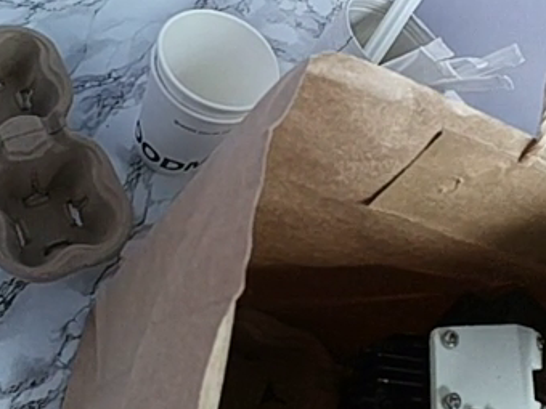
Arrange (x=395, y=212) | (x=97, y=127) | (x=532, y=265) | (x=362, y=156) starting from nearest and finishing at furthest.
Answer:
(x=362, y=156) → (x=395, y=212) → (x=532, y=265) → (x=97, y=127)

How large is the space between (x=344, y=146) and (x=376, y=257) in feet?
0.27

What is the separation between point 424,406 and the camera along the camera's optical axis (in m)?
0.19

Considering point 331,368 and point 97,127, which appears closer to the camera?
point 331,368

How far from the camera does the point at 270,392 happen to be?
34.6 centimetres

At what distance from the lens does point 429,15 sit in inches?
28.55

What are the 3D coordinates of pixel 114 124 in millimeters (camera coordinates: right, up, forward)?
(-134, 70, 447)

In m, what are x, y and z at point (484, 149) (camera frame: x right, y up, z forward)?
(0.063, 0.016, 0.152)

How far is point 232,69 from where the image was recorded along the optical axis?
0.37 metres

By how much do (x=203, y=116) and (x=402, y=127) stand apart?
0.738 ft

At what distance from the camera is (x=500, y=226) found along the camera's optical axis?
18.9 cm

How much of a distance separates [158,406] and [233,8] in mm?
529

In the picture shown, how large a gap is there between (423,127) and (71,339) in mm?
306

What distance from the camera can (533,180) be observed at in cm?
16.2

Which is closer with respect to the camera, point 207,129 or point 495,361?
point 495,361

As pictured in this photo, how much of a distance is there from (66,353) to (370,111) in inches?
11.94

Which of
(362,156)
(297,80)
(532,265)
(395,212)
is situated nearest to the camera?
(297,80)

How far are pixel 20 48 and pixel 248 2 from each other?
28.0 centimetres

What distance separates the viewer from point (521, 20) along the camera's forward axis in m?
0.65

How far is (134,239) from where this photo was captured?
0.41 metres

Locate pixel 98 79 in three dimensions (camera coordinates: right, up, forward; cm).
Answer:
(-15.3, 11.3, 45.8)

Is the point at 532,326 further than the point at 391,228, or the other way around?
the point at 532,326

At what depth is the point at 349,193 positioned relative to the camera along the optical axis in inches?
7.01
